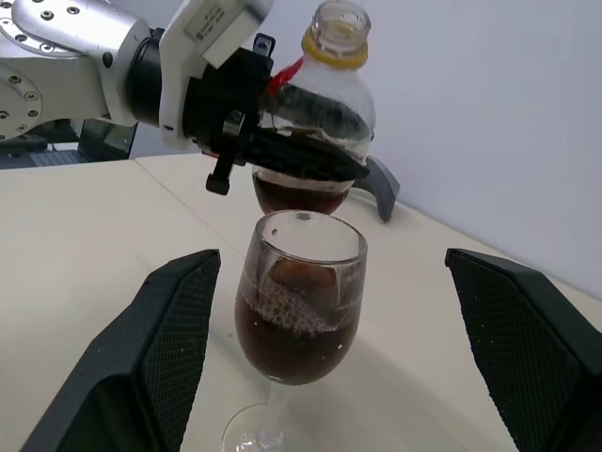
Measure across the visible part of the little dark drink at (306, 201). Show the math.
Real size ~ 5.2 cm
Edges: (256, 193), (337, 206)
Size in the image = sqrt((337 - 256)**2 + (206 - 193)**2) = 82 px
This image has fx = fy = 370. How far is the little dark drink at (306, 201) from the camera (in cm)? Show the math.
Distance from the camera = focal length * real size / size in the image = 370 * 5.2 / 82 = 23.5 cm
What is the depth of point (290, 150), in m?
0.202
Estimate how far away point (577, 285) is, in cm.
58.2
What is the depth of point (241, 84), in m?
0.194
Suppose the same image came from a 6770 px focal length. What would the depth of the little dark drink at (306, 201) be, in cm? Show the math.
Distance from the camera = focal length * real size / size in the image = 6770 * 5.2 / 82 = 429.3 cm
